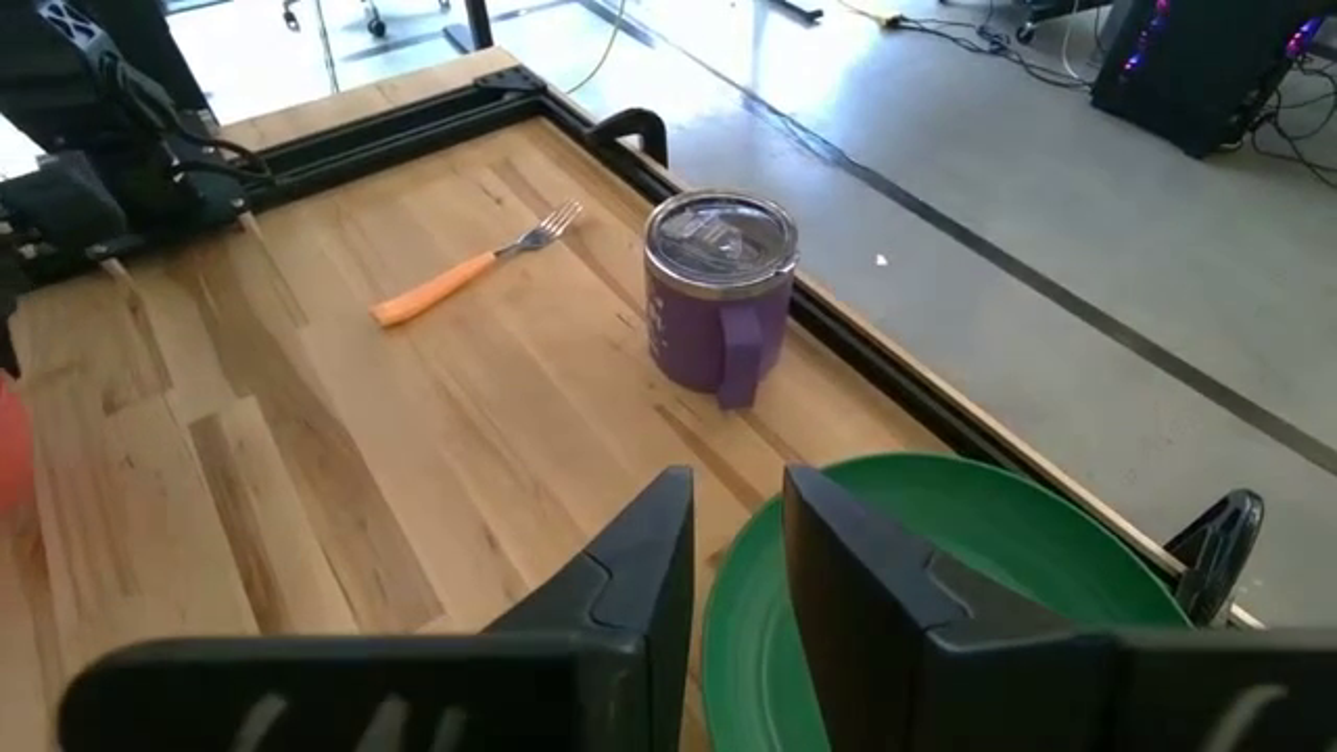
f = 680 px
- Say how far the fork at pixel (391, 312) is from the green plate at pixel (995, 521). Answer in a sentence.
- A string stretched from the fork at pixel (391, 312) to the green plate at pixel (995, 521) would measure 45.8 centimeters.
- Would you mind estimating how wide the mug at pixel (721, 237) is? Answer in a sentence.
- The physical width of the mug at pixel (721, 237) comes out to 9.4 centimeters.
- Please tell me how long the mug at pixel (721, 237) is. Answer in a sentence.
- A ruler laid along the mug at pixel (721, 237) would read about 14.7 centimeters.
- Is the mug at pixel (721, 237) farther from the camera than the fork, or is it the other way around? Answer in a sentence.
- Of the mug at pixel (721, 237) and the fork, the one sitting further away is the fork.
